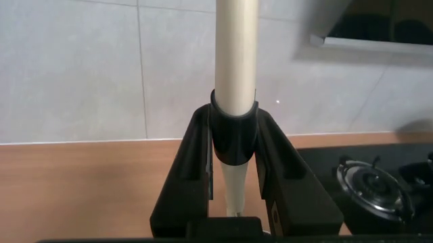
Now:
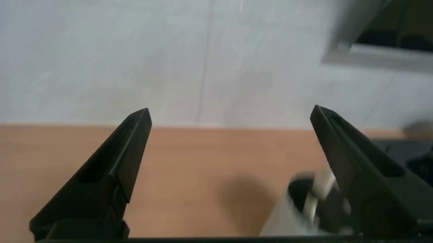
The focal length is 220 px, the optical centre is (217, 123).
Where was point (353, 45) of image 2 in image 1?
[328, 36]
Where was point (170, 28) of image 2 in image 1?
[84, 23]
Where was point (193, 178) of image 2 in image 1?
[123, 213]
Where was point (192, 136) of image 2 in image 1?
[137, 153]
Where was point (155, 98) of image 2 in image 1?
[87, 110]
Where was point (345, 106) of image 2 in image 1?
[328, 108]
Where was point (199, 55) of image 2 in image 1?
[132, 56]
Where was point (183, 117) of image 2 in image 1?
[128, 130]
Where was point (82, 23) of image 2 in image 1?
out of view
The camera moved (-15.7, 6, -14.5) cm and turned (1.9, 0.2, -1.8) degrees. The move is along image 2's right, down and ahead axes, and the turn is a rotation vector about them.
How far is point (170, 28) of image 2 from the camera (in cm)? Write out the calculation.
Same point in image 1: (84, 23)
Lens distortion: small
With the camera's turn undone = (84, 23) rotated by (-1.9, -0.2, 1.8) degrees = (88, 27)
Parallax in x = 88 - 170 = -82 px
Pixels from centre = 88 - 217 = -129 px
Depth = (focal length * move right - pixels from centre * move ahead) / parallax = (220 * (-15.7) - (-129) * (-14.5)) / (-82) = (-3454 - 1870.5) / (-82) = -5324.5 / (-82) = 64.9 cm
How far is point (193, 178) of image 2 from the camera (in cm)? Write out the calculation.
Same point in image 1: (123, 213)
Lens distortion: small
With the camera's turn undone = (123, 213) rotated by (-1.9, -0.2, 1.8) degrees = (118, 219)
Parallax in x = 118 - 193 = -75 px
Pixels from centre = 118 - 217 = -99 px
Depth = (focal length * move right - pixels from centre * move ahead) / parallax = (220 * (-15.7) - (-99) * (-14.5)) / (-75) = (-3454 - 1435.5) / (-75) = -4889.5 / (-75) = 65.2 cm
